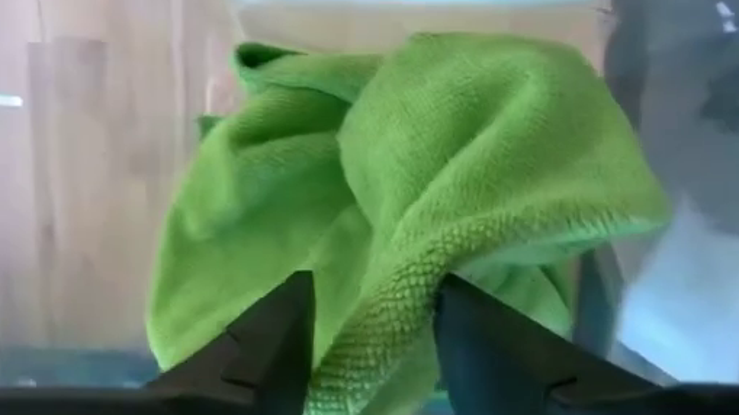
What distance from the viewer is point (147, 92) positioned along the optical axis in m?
0.257

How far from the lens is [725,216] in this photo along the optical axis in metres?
0.286

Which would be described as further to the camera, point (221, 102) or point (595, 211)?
point (221, 102)

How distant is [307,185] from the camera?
0.625 ft

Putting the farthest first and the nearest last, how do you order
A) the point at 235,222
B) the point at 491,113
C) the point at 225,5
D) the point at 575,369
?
1. the point at 225,5
2. the point at 235,222
3. the point at 491,113
4. the point at 575,369

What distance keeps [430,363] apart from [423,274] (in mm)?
24

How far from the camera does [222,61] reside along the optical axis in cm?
25.7

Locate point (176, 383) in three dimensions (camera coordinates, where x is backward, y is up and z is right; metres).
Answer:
(-0.057, -0.022, -0.024)

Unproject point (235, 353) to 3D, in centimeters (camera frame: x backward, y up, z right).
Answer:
(-6.5, -2.1, -1.9)

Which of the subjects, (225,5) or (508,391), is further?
(225,5)

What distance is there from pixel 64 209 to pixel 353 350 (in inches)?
9.62

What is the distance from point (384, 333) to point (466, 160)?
0.045 m

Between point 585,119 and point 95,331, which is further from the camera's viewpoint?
point 95,331

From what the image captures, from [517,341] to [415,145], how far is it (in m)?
0.071

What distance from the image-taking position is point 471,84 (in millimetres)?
132

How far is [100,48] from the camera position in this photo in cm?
25.2

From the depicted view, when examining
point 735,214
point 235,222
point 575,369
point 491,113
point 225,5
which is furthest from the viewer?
point 735,214

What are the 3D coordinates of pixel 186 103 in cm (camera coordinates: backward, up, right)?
(-25.9, 5.9, -10.3)

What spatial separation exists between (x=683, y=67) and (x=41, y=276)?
15.33 inches

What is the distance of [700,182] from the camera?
0.282 meters

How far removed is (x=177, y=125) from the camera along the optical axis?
260 millimetres

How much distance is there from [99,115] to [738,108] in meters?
0.360

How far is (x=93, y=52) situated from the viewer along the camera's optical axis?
252 mm
